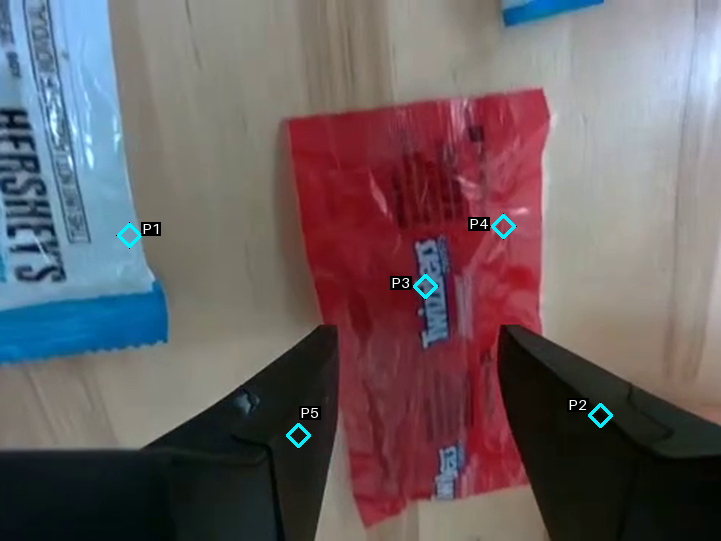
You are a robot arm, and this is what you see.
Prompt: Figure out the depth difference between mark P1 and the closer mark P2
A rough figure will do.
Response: roughly 3 cm

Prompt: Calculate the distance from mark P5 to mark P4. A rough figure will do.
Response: roughly 7 cm

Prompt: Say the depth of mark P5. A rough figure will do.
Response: roughly 7 cm

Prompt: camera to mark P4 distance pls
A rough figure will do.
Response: roughly 12 cm

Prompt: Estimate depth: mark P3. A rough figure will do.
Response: roughly 12 cm

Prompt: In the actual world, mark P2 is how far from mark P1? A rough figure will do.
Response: roughly 8 cm

